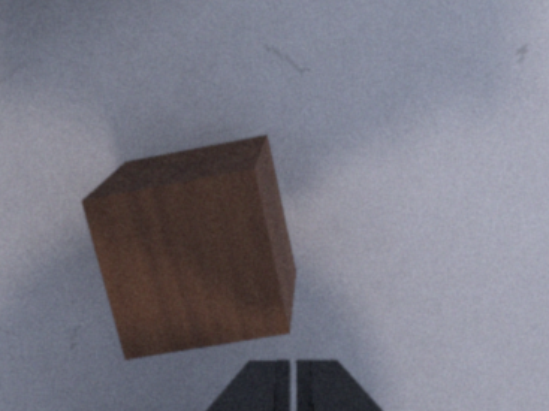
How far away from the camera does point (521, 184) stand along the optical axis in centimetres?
14.9

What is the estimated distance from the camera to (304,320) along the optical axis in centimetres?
16.0

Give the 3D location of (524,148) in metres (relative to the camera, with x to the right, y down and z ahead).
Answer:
(0.047, -0.011, 0.147)

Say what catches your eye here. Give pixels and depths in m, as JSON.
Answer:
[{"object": "block", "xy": [193, 248], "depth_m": 0.127}]

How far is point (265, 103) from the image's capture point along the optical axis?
148mm

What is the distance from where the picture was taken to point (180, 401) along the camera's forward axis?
0.548 feet

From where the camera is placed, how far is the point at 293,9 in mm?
143

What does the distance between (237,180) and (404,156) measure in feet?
0.13

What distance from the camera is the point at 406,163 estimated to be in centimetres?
15.0

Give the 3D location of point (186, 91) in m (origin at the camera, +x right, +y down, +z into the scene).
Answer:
(-0.017, -0.022, 0.149)

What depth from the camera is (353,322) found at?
0.16m

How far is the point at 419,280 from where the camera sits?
15.6 cm
